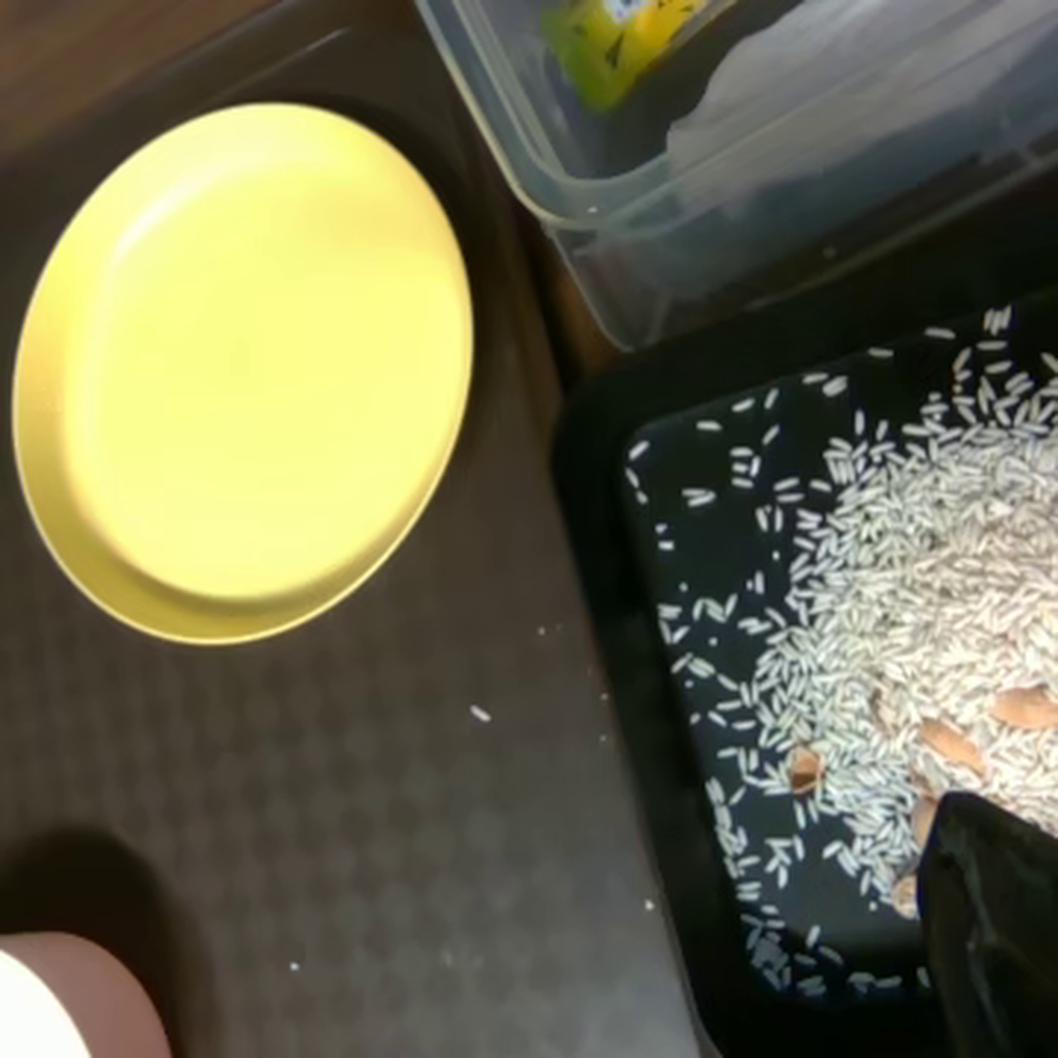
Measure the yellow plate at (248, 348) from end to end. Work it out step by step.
Actual size ≈ 18.7 cm
Endpoints: (155, 633), (328, 112)
Size in pixels = sqrt((328 - 155)^2 + (633 - 112)^2) = 549 px
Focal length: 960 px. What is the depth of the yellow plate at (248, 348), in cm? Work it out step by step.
Depth = focal length * actual size / size in pixels = 960 * 18.7 / 549 = 32.7 cm
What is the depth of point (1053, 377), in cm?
24.2
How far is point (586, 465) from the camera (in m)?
0.284
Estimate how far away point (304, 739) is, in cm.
31.7
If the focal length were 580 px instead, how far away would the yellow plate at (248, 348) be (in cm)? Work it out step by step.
Depth = focal length * actual size / size in pixels = 580 * 18.7 / 549 = 19.8 cm
